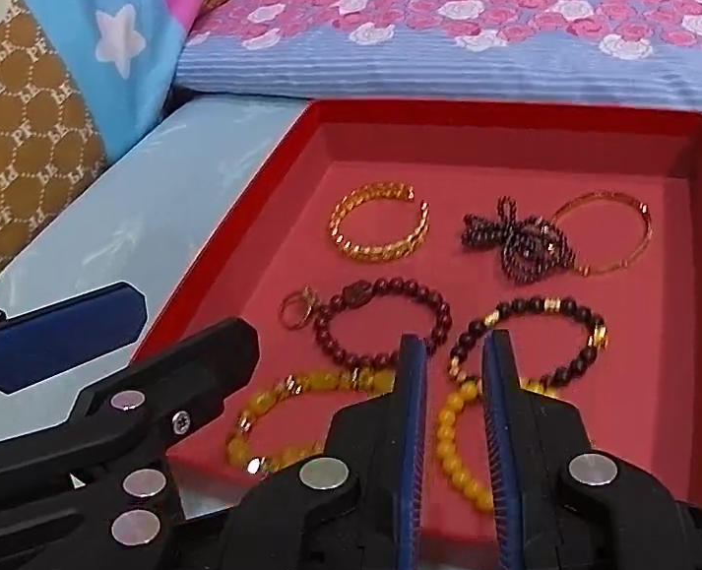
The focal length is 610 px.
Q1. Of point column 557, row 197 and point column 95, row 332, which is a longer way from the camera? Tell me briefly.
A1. Farther: point column 557, row 197

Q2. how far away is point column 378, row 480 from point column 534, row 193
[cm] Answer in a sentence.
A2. That's roughly 28.1 cm.

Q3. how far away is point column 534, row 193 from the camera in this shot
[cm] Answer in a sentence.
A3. It's roughly 33.5 cm from the lens.

